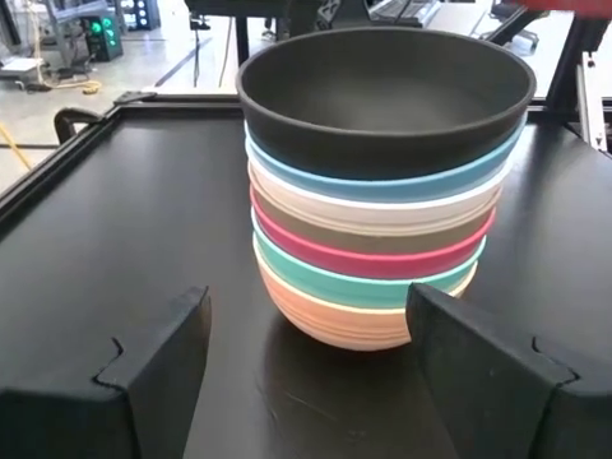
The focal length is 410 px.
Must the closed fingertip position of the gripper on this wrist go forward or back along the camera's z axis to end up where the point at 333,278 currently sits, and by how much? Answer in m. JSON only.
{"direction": "forward", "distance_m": 0.107}

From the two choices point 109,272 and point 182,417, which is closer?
point 182,417

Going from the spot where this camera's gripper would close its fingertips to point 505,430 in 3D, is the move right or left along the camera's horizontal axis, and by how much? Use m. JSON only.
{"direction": "right", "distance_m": 0.032}

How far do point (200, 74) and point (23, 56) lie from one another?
1633 millimetres

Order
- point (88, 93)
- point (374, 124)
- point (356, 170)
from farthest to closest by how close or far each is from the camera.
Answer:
point (88, 93) > point (374, 124) > point (356, 170)

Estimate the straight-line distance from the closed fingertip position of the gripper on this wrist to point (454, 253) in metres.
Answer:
0.13

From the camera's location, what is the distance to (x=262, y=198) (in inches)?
8.69

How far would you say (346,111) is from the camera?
28.7 centimetres

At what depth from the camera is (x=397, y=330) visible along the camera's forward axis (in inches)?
9.35

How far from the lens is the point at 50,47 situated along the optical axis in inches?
140.69

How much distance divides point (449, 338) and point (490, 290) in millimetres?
294

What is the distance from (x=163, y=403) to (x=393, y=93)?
0.26 m

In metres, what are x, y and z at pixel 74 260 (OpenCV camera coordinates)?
(-0.220, 0.030, 0.374)

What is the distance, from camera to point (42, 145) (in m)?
2.47

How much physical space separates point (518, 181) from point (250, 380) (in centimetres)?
40.1

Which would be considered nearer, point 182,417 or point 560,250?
point 182,417

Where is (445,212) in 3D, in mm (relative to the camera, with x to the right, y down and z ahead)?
(62, -8, 191)

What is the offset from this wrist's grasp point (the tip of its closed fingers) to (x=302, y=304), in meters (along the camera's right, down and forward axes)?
(-0.004, 0.023, 0.129)

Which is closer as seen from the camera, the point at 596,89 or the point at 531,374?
the point at 531,374

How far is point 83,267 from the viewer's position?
0.37m

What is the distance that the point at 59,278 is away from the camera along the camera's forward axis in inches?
13.92

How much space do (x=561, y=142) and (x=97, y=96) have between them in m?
3.47

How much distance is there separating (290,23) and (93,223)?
780 millimetres

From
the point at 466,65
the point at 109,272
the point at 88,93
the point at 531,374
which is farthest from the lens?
the point at 88,93

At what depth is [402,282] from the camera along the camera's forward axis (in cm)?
21.5

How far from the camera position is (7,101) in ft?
10.23

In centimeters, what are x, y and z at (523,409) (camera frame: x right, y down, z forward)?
(3.4, 2.9, 6.7)
